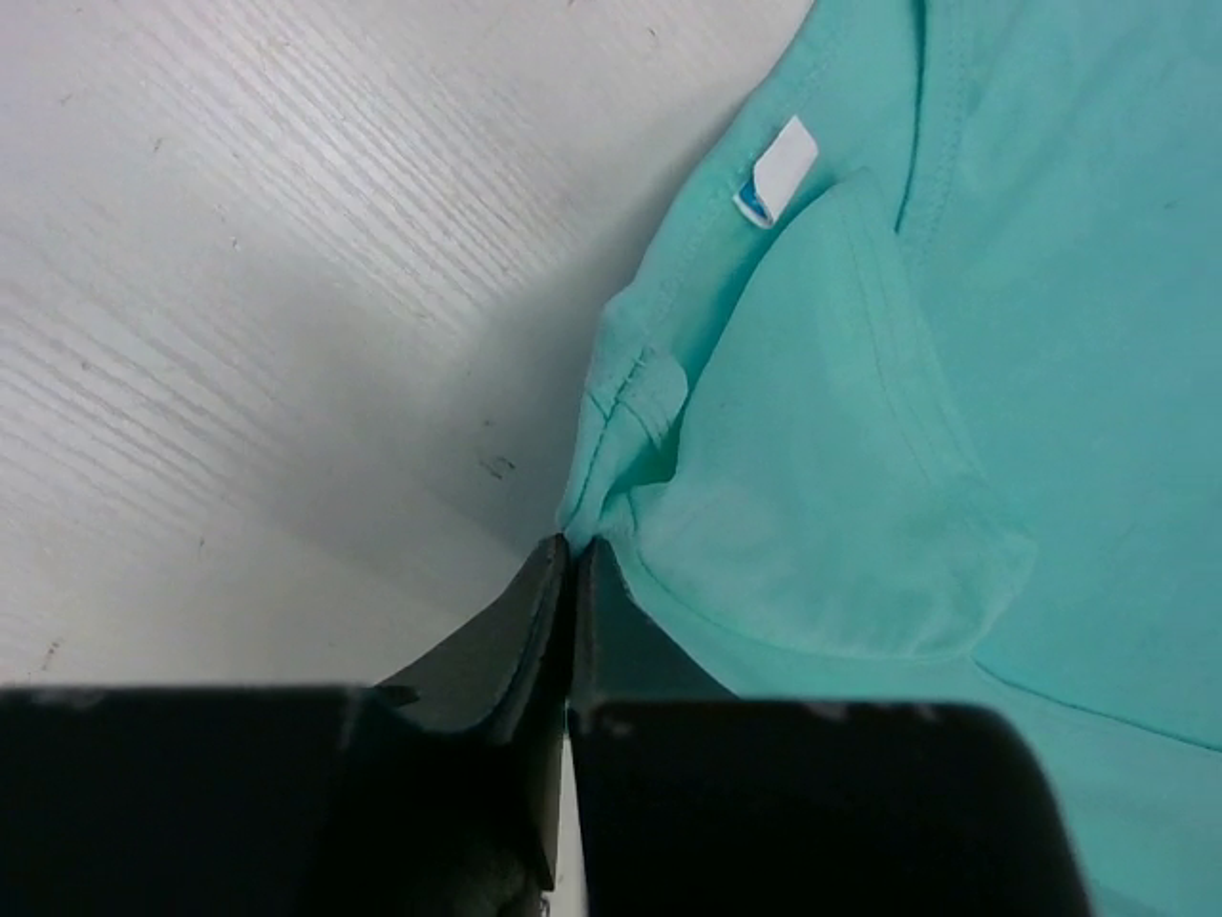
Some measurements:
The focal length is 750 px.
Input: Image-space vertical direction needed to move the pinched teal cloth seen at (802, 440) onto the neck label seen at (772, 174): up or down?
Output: Up
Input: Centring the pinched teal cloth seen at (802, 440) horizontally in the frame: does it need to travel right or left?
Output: Left
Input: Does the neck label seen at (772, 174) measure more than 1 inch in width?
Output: No
